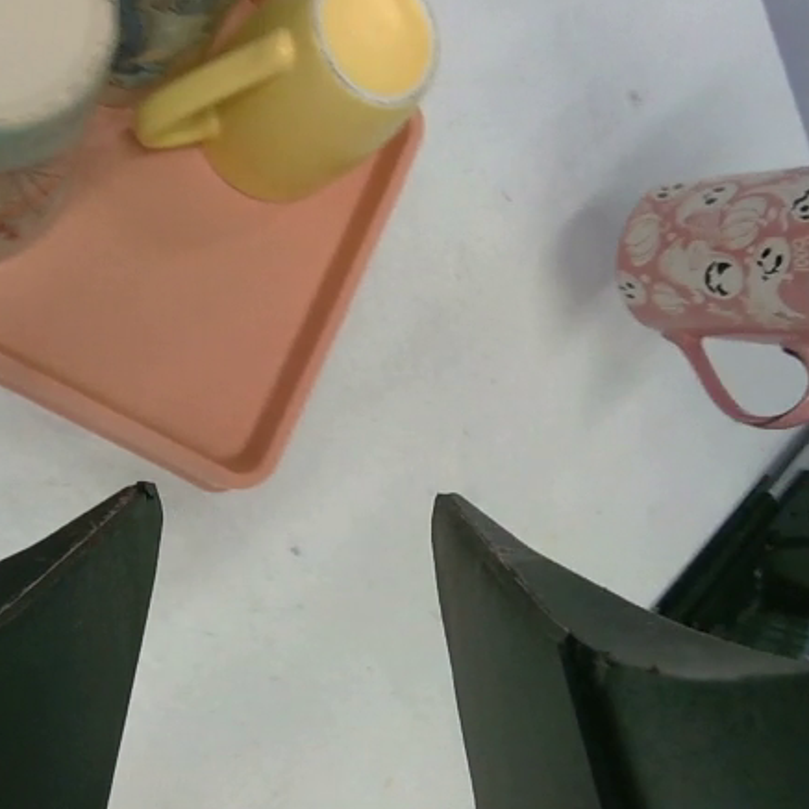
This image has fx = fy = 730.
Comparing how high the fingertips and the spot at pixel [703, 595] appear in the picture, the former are higher.
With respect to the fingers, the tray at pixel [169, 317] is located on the left.
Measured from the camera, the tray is 34.5 centimeters away.
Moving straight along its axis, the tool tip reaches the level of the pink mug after 18.7 centimeters.
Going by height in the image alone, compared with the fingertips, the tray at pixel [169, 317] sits higher.
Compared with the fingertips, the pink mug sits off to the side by 20.7 centimeters to the right.
